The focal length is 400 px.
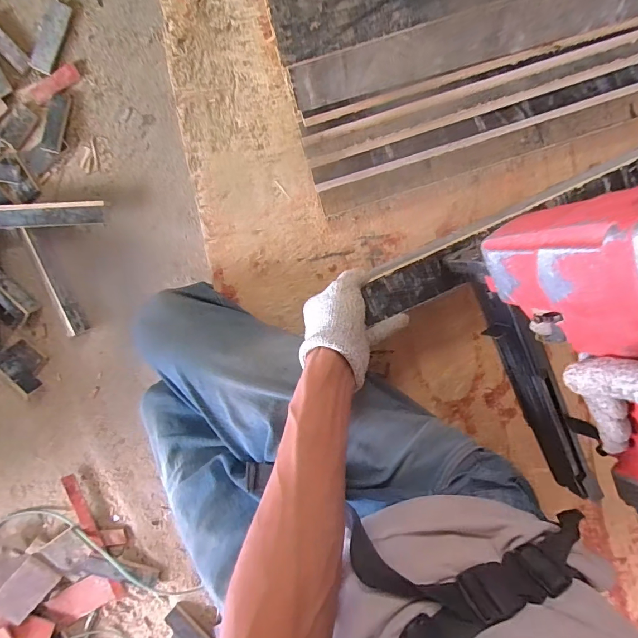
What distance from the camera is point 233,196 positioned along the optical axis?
491mm

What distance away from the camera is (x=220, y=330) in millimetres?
458

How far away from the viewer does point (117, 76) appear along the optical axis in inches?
41.93

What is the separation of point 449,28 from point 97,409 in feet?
4.476

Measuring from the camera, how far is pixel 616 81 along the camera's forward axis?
0.420 metres

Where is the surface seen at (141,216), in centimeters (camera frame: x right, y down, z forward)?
(-51.3, -29.8, 114.4)

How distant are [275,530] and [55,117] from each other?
1.251m

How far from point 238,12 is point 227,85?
78 millimetres

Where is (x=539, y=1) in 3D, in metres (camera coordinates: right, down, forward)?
(0.195, -0.281, 0.350)

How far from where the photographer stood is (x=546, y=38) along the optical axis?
38.7cm

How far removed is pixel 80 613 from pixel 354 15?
1.910 meters

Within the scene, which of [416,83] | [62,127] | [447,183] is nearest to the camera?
[416,83]

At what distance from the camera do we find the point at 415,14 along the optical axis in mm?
347

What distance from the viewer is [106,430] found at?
130.5cm

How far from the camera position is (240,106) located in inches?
18.56

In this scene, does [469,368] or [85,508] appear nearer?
[469,368]

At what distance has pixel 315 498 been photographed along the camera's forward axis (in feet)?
1.032

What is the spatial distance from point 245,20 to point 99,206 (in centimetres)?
82.9

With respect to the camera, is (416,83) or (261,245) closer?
(416,83)

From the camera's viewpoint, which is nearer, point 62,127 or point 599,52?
point 599,52

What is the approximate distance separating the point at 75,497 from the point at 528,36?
1.630 meters

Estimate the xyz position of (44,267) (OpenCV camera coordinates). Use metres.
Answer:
(-0.793, -0.149, 1.142)

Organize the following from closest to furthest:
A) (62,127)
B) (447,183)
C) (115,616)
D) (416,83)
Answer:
(416,83) → (447,183) → (62,127) → (115,616)
